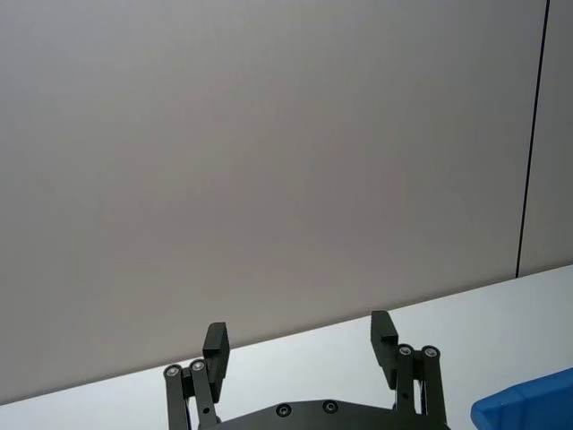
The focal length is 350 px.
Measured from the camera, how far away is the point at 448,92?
44.7 cm

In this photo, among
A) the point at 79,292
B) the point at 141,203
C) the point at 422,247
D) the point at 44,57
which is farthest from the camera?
the point at 422,247

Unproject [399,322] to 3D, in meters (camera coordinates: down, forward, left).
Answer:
(0.169, 0.531, -0.168)

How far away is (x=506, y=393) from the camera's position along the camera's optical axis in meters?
0.33

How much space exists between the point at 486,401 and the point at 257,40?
430 mm

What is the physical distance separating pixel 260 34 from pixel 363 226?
0.916ft

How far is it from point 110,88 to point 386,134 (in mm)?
330

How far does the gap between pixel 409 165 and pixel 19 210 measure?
1.611 ft

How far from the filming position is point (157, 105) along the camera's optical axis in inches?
15.61

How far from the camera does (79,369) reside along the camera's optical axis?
510 millimetres

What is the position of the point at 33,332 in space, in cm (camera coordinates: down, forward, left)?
(16.8, 47.8, 34.8)

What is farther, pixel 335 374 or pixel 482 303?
pixel 482 303

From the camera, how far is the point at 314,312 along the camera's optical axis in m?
0.54

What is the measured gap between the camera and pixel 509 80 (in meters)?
0.45

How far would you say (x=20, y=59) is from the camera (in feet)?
1.18

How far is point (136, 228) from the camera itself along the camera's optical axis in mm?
446

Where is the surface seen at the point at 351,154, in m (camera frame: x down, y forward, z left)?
(-0.071, 0.456, -0.081)

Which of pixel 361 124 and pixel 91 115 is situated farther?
pixel 361 124

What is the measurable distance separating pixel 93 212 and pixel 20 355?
247mm

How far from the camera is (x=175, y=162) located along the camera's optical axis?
0.42m

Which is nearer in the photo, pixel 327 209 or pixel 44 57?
pixel 44 57

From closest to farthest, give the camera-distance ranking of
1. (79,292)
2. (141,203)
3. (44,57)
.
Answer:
(44,57) < (141,203) < (79,292)

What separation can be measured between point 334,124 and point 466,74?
0.18 m
